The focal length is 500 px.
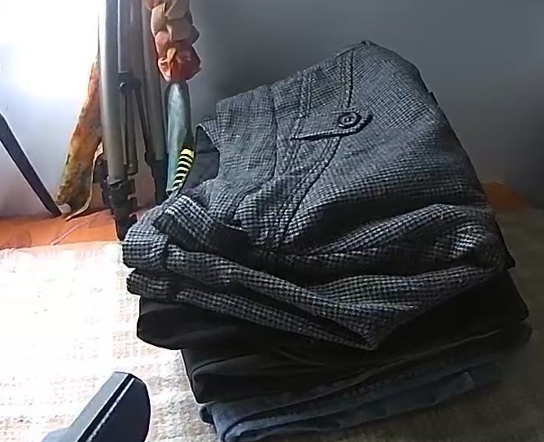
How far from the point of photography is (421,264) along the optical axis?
0.888 ft

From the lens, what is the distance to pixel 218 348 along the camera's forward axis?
0.918 ft

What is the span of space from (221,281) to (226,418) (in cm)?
8.3

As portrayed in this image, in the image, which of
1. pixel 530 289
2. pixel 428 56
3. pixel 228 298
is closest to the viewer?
pixel 228 298

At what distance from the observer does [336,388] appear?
0.962 feet

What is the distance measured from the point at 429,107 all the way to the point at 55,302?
337 millimetres

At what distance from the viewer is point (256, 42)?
0.496m

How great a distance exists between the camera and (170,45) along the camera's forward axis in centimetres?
43.2

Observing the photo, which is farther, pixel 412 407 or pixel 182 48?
pixel 182 48

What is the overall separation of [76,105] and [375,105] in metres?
0.305

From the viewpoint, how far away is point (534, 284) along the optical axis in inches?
16.81

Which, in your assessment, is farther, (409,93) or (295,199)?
(409,93)

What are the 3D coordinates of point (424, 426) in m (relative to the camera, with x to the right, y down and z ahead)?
(0.095, 0.133, 0.296)

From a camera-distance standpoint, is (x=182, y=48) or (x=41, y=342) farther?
(x=182, y=48)

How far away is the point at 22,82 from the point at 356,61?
0.329 m

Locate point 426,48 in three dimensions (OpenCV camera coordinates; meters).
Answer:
(0.168, -0.195, 0.524)

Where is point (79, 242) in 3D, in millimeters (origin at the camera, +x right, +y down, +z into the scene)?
(-193, 21, 479)

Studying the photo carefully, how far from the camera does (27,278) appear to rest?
0.426 metres

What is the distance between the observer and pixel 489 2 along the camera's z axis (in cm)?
50.6

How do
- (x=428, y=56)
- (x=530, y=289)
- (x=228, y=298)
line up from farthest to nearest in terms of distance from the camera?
1. (x=428, y=56)
2. (x=530, y=289)
3. (x=228, y=298)

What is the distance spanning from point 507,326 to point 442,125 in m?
0.144

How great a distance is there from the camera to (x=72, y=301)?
0.404 metres

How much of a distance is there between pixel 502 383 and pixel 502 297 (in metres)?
0.071
